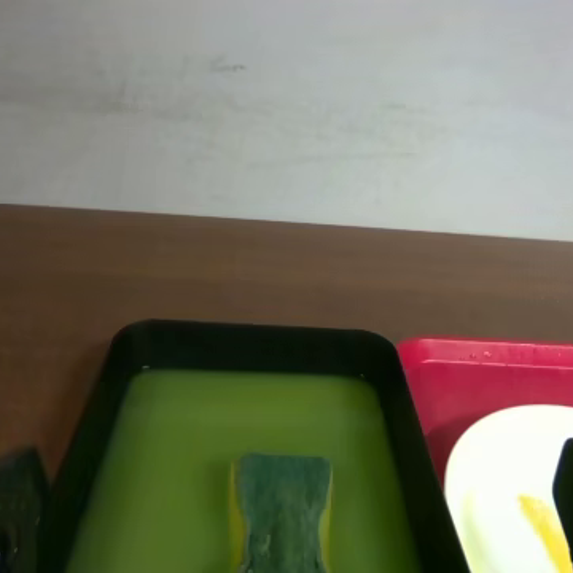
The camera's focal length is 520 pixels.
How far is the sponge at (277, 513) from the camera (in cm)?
25.2
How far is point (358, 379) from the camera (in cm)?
37.4
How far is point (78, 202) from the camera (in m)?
0.593
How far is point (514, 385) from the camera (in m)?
0.393
